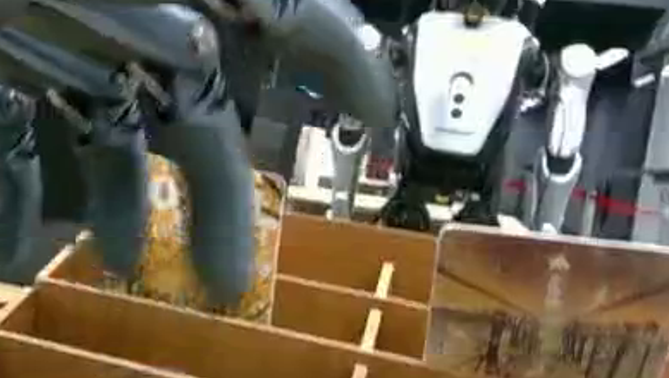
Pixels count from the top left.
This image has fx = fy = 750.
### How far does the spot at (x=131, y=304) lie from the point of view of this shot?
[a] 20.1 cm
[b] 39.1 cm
a

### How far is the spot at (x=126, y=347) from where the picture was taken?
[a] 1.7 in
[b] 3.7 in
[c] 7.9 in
c

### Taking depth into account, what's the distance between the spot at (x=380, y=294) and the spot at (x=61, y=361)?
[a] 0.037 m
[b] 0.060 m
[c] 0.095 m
c

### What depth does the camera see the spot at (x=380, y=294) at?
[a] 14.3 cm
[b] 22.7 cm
b

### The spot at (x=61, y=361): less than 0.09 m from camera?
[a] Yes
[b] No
b

